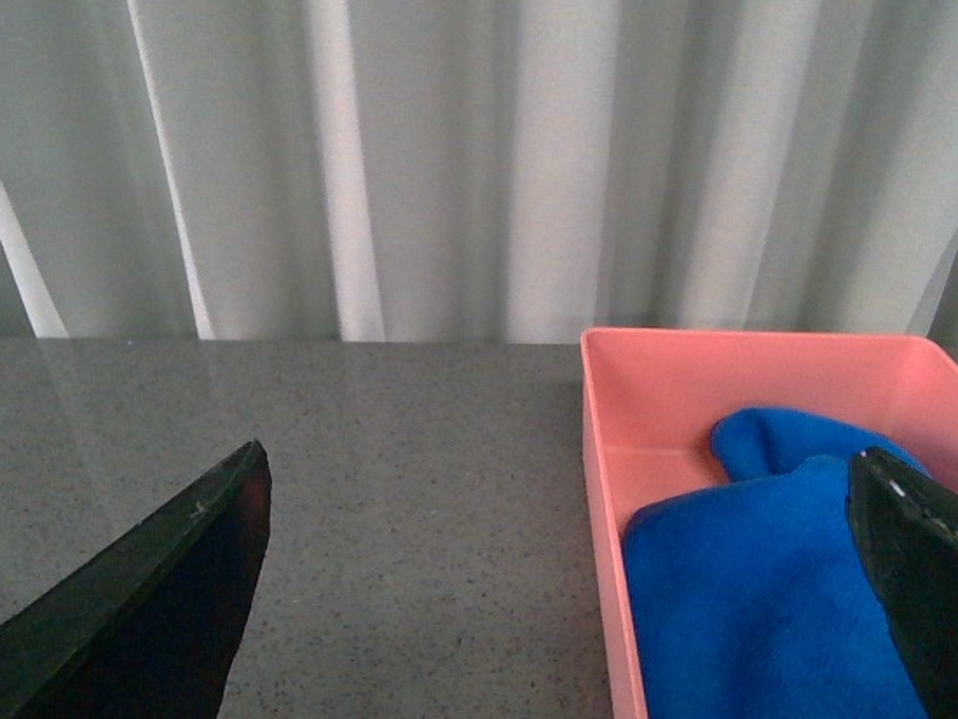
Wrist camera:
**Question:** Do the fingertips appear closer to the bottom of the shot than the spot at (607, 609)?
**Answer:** No.

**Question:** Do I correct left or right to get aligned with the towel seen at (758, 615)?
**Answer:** Right.

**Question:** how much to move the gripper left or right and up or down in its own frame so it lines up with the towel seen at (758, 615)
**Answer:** Shift 13.1cm to the right and 24.7cm down.

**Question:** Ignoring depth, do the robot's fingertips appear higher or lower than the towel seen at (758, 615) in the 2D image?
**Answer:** In the 2D image, the robot's fingertips appear higher than the towel seen at (758, 615).

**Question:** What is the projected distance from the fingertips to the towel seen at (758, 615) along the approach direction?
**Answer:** 15.5cm more.

